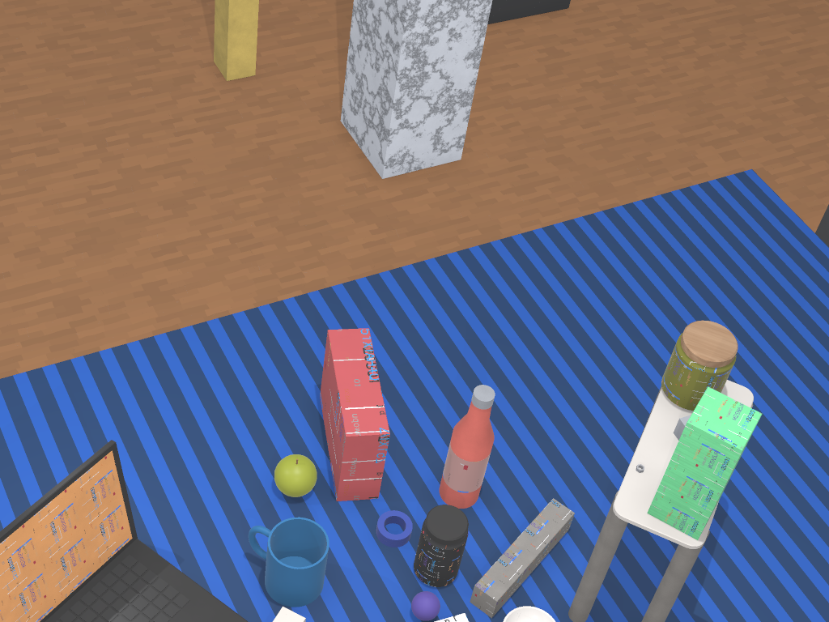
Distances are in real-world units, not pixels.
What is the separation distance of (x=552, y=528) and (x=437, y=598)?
205 mm

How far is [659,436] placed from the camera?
1.733m

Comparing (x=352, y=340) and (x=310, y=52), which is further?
(x=310, y=52)

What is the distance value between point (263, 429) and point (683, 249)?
2.895ft

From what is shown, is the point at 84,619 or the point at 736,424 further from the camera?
the point at 84,619

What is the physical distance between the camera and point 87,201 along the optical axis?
3316 mm

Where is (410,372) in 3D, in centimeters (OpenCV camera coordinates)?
(-0.7, 10.0, 213.0)

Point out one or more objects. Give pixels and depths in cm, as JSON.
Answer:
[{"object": "box", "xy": [521, 558], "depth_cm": 185.8}]

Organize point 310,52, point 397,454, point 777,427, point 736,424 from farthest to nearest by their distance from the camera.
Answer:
point 310,52
point 777,427
point 397,454
point 736,424

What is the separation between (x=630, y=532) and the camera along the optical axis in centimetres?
196.8

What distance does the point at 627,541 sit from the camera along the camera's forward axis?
1.956 meters

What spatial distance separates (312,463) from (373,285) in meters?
0.433

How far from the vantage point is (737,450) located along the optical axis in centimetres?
149.9

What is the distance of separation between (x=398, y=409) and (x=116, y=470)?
1.647 ft

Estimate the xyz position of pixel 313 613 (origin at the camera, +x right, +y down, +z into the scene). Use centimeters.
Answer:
(-13.8, 41.4, 180.7)

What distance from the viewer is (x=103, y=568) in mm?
1798

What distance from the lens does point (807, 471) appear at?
2.093 meters

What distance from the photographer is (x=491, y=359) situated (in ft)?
7.132
